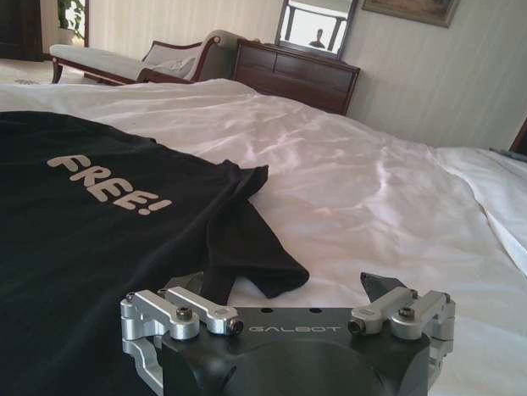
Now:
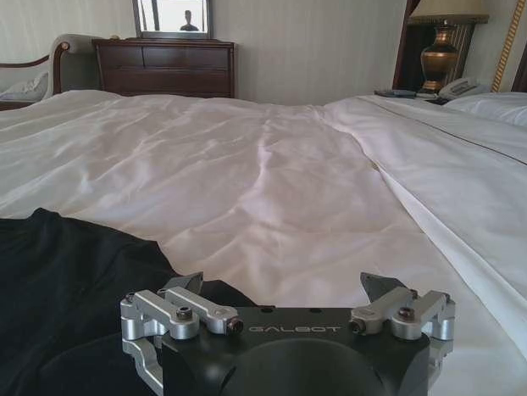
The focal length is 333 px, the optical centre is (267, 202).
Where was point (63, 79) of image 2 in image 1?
[204, 65]
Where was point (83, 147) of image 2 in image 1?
[243, 127]
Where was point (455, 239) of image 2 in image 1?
out of view
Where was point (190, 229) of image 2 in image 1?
[329, 208]
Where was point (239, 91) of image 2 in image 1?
[351, 113]
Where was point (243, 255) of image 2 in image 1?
[371, 236]
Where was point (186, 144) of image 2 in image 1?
[320, 147]
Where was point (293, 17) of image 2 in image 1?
[425, 57]
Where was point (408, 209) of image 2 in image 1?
[510, 250]
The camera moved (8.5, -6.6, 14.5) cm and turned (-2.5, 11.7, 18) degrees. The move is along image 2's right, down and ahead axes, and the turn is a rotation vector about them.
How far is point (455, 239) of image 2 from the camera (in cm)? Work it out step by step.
In image 1: out of view, so can't triangulate
Estimated depth: about 36.7 cm
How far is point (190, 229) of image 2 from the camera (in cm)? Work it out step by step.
In image 1: (329, 208)
Lens distortion: small
Corrected for the turn = (329, 208) rotated by (2.5, -11.7, -18) degrees = (258, 185)
Parallax in x = 258 - 190 = 68 px
Pixels from centre = 258 - 267 = -9 px
Depth = (focal length * move right - pixels from centre * move ahead) / parallax = (333 * 8.5 - (-9) * 14.5) / 68 = (2830.5 - (-130.5)) / 68 = 2961 / 68 = 43.5 cm
